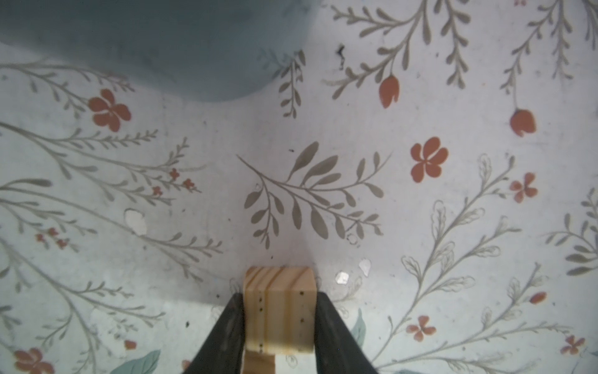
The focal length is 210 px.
**Question:** I need to know which is nearer the camera, the point at (x=149, y=342) or the point at (x=250, y=299). Use a full sentence.
**Answer:** Looking at the point at (x=149, y=342) and the point at (x=250, y=299), the camera sits closer to the point at (x=250, y=299).

**Question:** What's the length of the vector from the point at (x=204, y=202) to the plain wood block at (x=278, y=317)? Use a full sentence.
**Answer:** The real-world distance between the point at (x=204, y=202) and the plain wood block at (x=278, y=317) is approximately 5.3 cm.

**Question:** What's the depth to the plain wood block at (x=278, y=317)? Use a full sentence.
**Answer:** The distance from the camera to the plain wood block at (x=278, y=317) comes out to 8.3 cm.

**Question:** What's the depth to the point at (x=465, y=93)? Use a full sentence.
**Answer:** The depth of the point at (x=465, y=93) is 8.2 cm.

**Question:** Can you tell how far the point at (x=55, y=185) is from the camera? Use a full sentence.
**Answer:** The distance between the lens and the point at (x=55, y=185) is 8.6 cm.

**Question:** Find the real distance, not the image one, between the point at (x=234, y=57) and the point at (x=55, y=185). Use a full sentence.
**Answer:** The real-world distance between the point at (x=234, y=57) and the point at (x=55, y=185) is approximately 8.8 cm.

